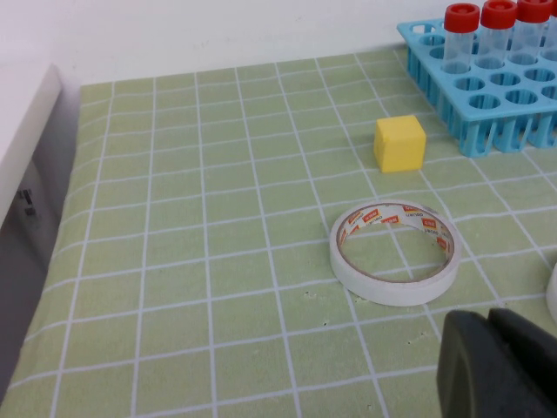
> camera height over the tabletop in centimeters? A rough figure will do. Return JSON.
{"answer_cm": 29}
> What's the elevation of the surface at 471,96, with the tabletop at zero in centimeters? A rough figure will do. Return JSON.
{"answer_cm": 5}
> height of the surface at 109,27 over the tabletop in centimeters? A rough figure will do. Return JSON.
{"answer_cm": 7}
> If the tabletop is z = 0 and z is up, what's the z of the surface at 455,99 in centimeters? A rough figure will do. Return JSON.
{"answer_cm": 5}
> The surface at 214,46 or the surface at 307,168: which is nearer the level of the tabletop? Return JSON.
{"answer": "surface at 307,168"}
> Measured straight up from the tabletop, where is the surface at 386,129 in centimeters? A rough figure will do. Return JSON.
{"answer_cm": 4}
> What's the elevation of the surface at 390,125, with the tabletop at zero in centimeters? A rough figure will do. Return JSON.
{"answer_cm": 4}
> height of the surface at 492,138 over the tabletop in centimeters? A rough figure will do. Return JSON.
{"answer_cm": 2}
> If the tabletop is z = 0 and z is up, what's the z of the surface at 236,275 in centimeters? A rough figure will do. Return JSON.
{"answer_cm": 0}
